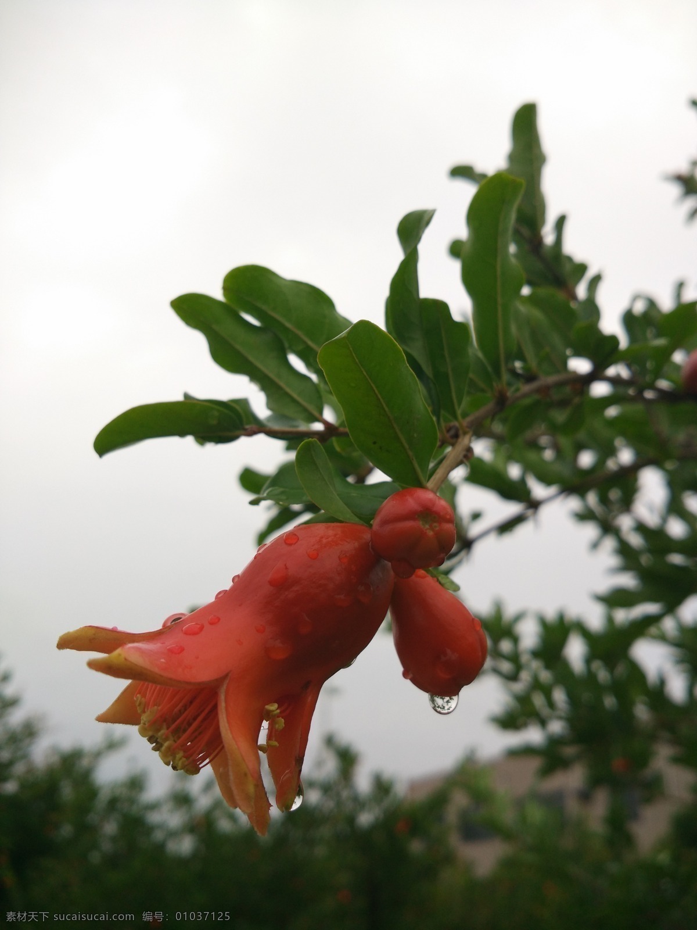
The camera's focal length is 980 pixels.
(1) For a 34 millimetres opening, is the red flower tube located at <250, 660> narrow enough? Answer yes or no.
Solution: yes
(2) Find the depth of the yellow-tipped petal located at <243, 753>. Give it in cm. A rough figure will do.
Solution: 12 centimetres
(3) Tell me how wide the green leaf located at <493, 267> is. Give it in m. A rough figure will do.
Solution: 0.01 metres
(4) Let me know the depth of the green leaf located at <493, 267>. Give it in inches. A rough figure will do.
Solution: 7 inches
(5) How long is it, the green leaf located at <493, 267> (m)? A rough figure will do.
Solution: 0.04 metres
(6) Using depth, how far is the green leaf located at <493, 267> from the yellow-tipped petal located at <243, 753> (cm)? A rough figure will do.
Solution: 10 centimetres
